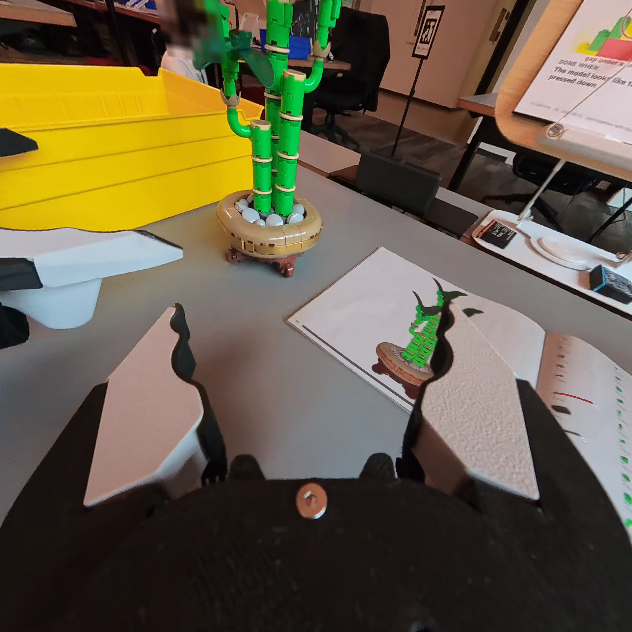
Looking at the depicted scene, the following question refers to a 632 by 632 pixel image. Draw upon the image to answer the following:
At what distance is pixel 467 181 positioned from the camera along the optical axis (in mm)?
2752

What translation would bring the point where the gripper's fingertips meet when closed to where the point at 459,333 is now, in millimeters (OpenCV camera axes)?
(56, 20, -53)

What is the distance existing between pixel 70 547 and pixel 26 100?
0.48 meters

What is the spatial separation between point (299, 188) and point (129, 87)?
26.5 cm

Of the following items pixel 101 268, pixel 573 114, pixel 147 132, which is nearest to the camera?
pixel 101 268

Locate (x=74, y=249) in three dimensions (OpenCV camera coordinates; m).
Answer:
(-0.107, -0.030, 0.118)

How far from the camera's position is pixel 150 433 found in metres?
0.07

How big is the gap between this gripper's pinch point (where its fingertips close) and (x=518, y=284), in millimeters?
303

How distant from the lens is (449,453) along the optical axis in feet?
0.20

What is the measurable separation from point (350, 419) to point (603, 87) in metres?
0.39

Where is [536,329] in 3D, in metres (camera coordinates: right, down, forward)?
(0.222, 0.013, 0.267)

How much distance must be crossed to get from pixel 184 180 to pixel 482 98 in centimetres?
170.5

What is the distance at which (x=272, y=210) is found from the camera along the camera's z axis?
0.25 m

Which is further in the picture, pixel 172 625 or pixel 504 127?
pixel 504 127

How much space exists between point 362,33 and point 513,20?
147.31 inches

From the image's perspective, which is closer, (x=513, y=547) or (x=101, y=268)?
(x=513, y=547)

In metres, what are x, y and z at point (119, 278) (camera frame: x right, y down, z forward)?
(-0.178, -0.034, 0.241)

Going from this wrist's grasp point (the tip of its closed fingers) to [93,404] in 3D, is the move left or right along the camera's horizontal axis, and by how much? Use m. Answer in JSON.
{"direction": "left", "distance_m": 0.060}

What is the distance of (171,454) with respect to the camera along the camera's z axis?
0.202 feet

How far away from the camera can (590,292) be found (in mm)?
326

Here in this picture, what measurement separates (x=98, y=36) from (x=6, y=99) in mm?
4451

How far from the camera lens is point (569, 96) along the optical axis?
265 millimetres

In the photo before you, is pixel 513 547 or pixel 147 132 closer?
pixel 513 547

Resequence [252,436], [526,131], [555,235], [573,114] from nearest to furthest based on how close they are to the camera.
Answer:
[252,436]
[573,114]
[526,131]
[555,235]

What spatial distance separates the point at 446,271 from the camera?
0.32 m

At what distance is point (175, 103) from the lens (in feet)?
1.31

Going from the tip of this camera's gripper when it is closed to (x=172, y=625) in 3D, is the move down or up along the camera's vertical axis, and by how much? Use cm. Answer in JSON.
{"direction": "down", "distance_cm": 5.7}
